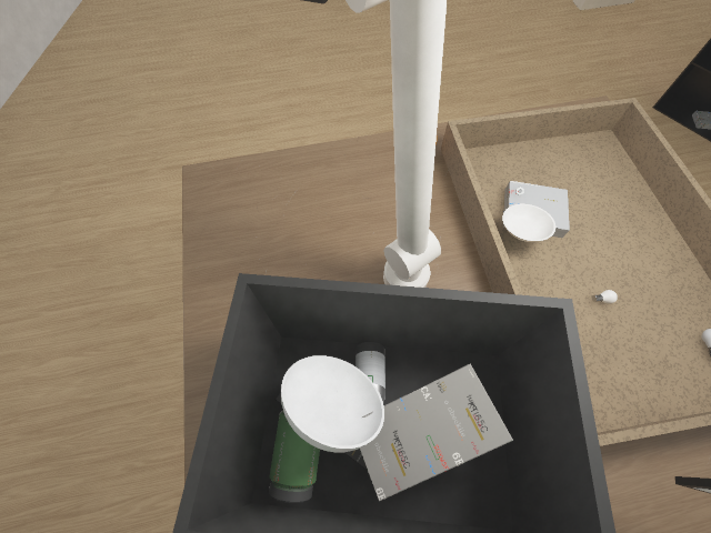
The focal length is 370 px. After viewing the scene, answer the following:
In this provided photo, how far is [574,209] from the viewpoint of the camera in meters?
0.736

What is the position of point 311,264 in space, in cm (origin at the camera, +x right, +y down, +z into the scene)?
(-8.1, -0.3, 68.8)

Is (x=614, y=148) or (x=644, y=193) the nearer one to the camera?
(x=644, y=193)

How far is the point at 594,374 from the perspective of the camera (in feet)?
1.941

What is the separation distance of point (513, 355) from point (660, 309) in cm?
31.5

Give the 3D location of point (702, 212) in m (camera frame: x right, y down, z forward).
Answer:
(0.613, -0.095, 0.660)

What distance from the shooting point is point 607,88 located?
1.978 metres

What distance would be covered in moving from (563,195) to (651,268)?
0.651 ft

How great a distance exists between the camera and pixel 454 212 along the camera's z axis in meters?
0.738

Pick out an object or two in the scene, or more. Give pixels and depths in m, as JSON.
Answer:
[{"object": "box", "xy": [432, 432], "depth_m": 0.425}, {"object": "bowl", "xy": [529, 222], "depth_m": 0.684}, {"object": "jar", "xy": [292, 465], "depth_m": 0.461}]

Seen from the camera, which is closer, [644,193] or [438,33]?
[438,33]

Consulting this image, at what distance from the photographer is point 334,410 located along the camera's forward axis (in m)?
0.461

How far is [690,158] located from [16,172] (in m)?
3.159

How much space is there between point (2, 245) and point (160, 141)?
787mm

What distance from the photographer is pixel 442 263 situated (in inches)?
27.05

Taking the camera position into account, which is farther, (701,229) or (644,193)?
(644,193)

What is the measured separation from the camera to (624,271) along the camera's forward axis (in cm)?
67.4

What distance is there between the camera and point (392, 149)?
815 mm
